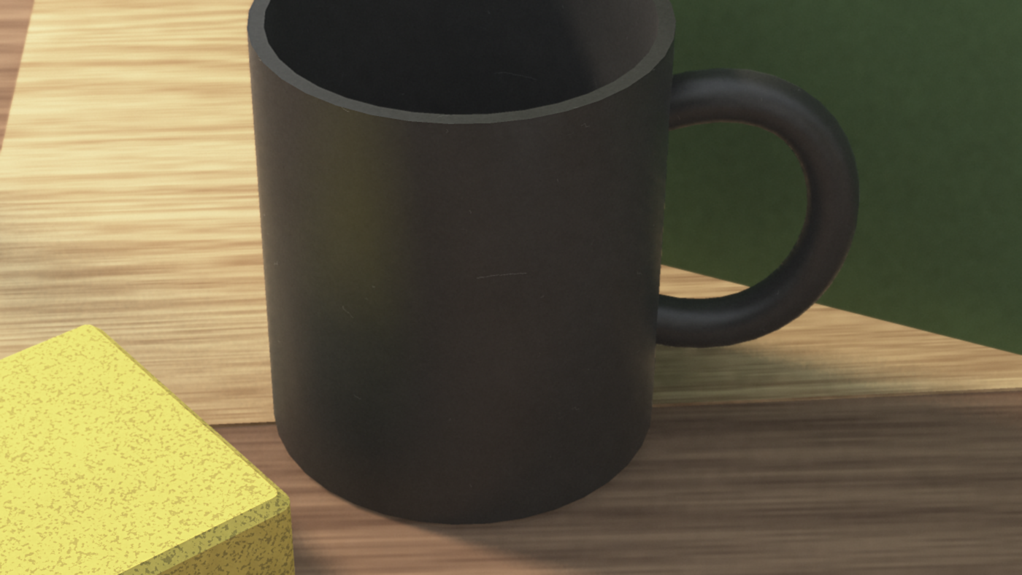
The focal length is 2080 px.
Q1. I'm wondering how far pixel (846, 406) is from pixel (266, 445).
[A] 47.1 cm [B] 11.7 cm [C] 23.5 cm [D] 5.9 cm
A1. [B]

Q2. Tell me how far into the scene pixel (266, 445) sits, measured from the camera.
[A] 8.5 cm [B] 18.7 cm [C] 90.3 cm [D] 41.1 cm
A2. [D]

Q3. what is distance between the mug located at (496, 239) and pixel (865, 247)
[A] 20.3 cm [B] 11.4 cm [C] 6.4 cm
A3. [B]

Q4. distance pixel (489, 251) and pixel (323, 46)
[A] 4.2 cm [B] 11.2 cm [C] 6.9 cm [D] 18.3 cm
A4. [C]

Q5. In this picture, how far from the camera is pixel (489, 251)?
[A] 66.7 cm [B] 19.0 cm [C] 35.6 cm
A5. [C]

